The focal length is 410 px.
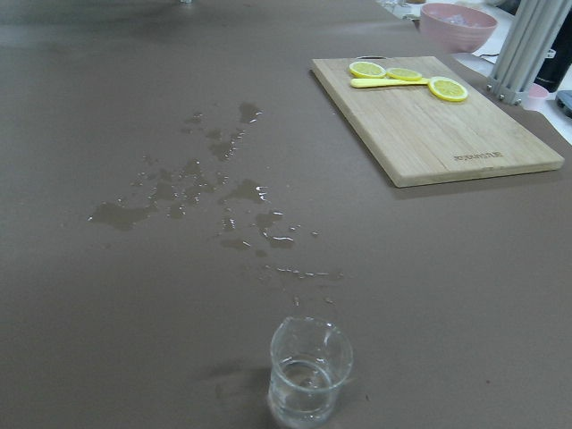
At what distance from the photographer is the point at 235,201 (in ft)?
1.43

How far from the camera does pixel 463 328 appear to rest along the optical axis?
1.128 ft

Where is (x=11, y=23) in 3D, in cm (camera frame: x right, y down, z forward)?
(-49.8, -34.2, 74.1)

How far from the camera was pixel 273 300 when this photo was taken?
0.35m

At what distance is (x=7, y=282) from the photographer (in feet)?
1.10

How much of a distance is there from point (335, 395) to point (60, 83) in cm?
56.7

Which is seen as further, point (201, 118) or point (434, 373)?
point (201, 118)

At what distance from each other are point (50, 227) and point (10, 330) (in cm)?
11.0

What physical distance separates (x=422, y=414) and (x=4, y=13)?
0.94m

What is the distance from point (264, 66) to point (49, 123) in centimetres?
34.5

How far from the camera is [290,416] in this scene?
27.7cm

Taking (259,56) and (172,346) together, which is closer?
(172,346)

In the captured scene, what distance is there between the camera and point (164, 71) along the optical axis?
65.2 centimetres

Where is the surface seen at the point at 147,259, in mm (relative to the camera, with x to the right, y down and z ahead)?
(-124, 41, 367)

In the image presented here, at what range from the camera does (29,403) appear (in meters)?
0.27

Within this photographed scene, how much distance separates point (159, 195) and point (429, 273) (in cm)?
28.1

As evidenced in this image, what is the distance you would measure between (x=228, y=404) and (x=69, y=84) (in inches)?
20.44

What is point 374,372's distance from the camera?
30.8 cm

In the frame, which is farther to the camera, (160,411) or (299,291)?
(299,291)

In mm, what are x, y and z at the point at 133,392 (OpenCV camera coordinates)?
(-104, 122, 280)

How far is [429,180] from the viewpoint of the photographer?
0.48 meters

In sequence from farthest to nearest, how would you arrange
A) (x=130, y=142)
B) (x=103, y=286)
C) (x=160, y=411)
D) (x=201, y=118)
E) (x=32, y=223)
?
(x=201, y=118), (x=130, y=142), (x=32, y=223), (x=103, y=286), (x=160, y=411)

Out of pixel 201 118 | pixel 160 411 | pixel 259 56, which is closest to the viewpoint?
pixel 160 411
